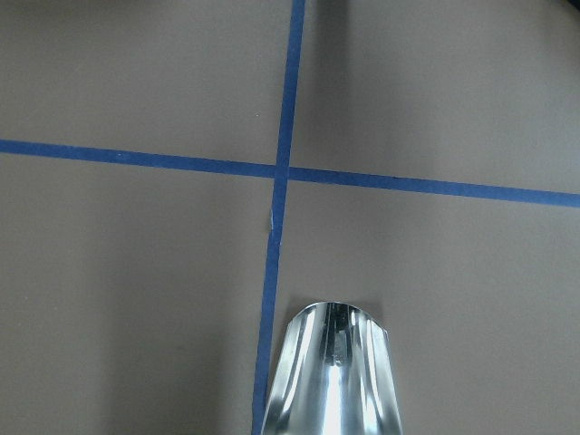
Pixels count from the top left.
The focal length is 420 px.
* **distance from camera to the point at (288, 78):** 32.2 cm
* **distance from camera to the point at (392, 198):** 32.1 cm
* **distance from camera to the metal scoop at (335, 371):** 30.3 cm
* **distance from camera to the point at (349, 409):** 30.1 cm
